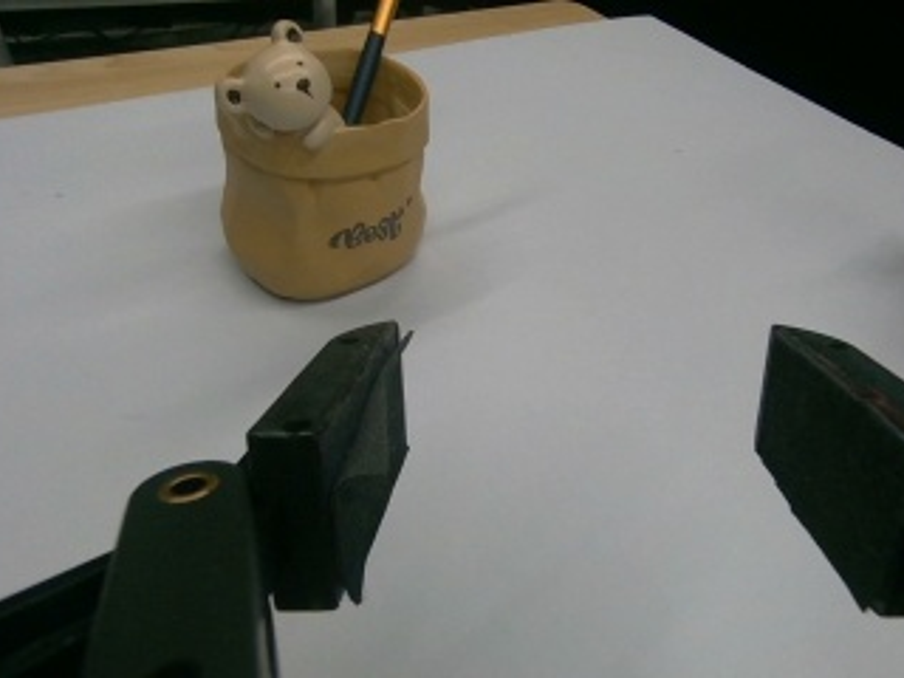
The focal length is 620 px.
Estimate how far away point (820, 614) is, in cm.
20.6
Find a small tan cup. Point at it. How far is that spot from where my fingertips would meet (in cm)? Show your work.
Where the fingertips would meet: at (575, 380), depth ~ 11.4 cm
Small tan cup: at (326, 207), depth ~ 22.9 cm
Forward = object depth - fingertip depth = 22.9 - 11.4 = 11.5 cm
Right of the fingertips ~ -8.3 cm
Down from the fingertips ~ -5.7 cm
Straight-line distance = sqrt(forward**2 + right**2 + down**2) = sqrt(11.5**2 + (-8.3)**2 + (-5.7)**2) = 15.3 cm
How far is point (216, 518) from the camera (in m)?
0.063
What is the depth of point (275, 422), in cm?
7.0
